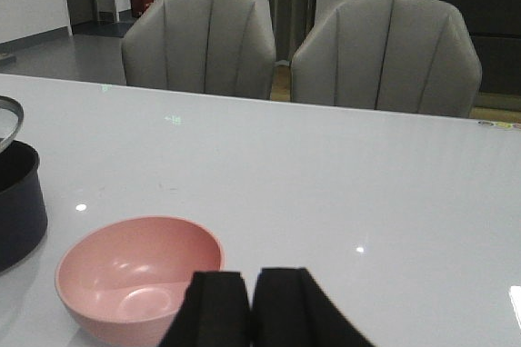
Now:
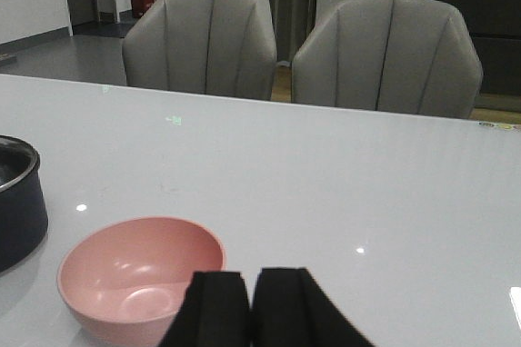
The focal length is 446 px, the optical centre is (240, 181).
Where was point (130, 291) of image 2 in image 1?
[128, 290]
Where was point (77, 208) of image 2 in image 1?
[77, 208]
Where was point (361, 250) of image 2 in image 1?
[361, 249]
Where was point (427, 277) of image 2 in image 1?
[427, 276]
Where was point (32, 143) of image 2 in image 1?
[30, 143]
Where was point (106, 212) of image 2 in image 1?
[105, 211]
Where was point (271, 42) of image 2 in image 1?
[270, 41]
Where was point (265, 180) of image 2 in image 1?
[264, 179]
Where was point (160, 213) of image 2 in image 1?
[159, 212]
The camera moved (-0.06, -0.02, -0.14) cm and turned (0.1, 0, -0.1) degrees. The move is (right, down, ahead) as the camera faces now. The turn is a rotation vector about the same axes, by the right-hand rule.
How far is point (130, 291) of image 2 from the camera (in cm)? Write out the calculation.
In image 1: (128, 290)
Lens distortion: small
Corrected for the turn = (128, 290) rotated by (-0.1, 0, 0.1) degrees = (128, 291)
Disparity in x = 128 - 130 = -2 px, too small to triangulate
Estimated depth ≈ 39.9 cm
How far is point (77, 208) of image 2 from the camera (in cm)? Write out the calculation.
In image 1: (77, 208)
Lens distortion: small
Corrected for the turn = (77, 208) rotated by (-0.1, 0, 0.1) degrees = (77, 208)
Disparity in x = 77 - 77 = 0 px, too small to triangulate
Estimated depth ≈ 54.3 cm
